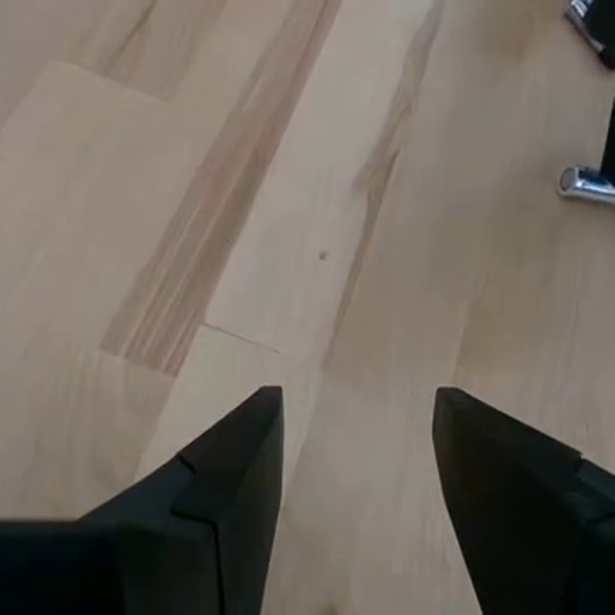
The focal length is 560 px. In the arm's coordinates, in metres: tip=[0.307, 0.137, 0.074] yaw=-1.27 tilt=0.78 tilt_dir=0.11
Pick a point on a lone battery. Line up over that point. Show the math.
Lone battery: pixel (610, 188)
Spot straight below the gripper: (295, 462)
Error right in the picture: about 0.142 m
Error up in the picture: about 0.124 m
Picture right, in the arm's axes = (cos(yaw), sin(yaw)) = (cos(-1.27), sin(-1.27)) = (0.296, -0.955)
Picture up, in the arm's axes = (-sin(yaw), cos(yaw)) = (0.955, 0.296)
Move = error right * picture right + error up * picture up = 0.142 * (0.296, -0.955) + 0.124 * (0.955, 0.296) = (0.160, -0.099) m
Goal = tip + move = (0.307, 0.137) + (0.160, -0.099) = (0.467, 0.038) m
Length of the move = sqrt(0.160^2 + (-0.099)^2) = 0.188 m
Lined up before the move (within 0.02 m)? 0.188 >= 0.02, so no
